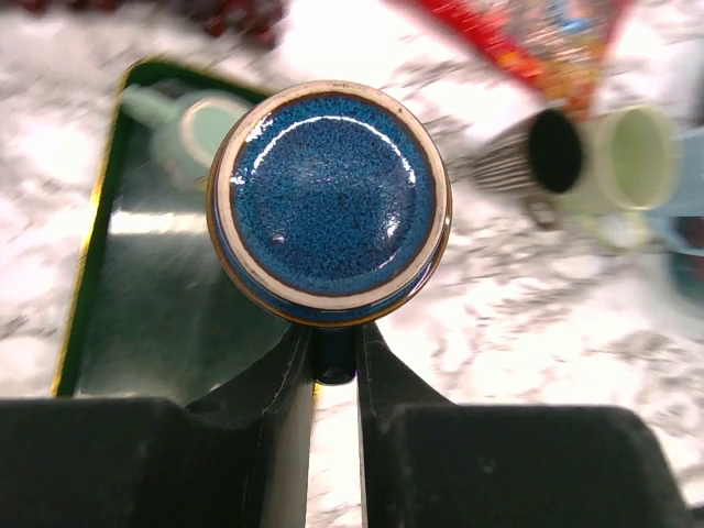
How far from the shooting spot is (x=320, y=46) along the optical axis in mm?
353

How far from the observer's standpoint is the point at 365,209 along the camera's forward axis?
3.98 inches

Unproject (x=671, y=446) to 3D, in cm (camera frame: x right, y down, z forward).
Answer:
(38.2, 21.3, 51.4)

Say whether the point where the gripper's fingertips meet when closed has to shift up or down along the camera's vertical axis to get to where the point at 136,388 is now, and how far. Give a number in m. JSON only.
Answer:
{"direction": "down", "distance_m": 0.070}

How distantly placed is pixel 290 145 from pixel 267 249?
2.4 cm

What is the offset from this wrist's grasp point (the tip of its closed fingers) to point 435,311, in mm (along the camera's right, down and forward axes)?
(80, 21, 250)

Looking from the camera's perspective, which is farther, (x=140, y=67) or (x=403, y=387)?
(x=140, y=67)

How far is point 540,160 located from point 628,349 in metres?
0.262

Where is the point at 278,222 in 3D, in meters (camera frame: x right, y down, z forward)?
(-0.017, -0.011, 0.099)

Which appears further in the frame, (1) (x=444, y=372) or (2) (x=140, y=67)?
(1) (x=444, y=372)

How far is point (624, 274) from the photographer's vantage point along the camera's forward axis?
47.6cm

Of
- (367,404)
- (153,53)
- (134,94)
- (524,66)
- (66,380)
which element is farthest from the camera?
(524,66)

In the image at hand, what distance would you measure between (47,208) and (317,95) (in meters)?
0.282

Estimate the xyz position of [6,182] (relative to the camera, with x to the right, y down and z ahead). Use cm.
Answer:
(-23.5, -5.9, 28.7)

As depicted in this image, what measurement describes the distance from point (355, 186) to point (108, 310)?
278 mm

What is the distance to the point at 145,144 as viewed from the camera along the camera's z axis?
1.022 feet

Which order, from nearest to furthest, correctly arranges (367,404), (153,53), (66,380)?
(367,404) < (66,380) < (153,53)

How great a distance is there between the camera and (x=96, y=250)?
297 millimetres

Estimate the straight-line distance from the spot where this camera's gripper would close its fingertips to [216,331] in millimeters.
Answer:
213

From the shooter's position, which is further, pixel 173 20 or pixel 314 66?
pixel 314 66

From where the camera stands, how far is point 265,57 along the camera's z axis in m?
0.339

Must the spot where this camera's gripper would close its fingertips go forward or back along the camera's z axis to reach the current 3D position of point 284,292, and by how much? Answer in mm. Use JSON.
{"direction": "back", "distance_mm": 51}

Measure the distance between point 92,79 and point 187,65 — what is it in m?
0.068

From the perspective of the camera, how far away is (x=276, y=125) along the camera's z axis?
0.322 feet

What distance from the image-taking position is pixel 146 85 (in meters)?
0.307

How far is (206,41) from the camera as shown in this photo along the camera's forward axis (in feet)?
1.062

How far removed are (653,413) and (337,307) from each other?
56.1cm
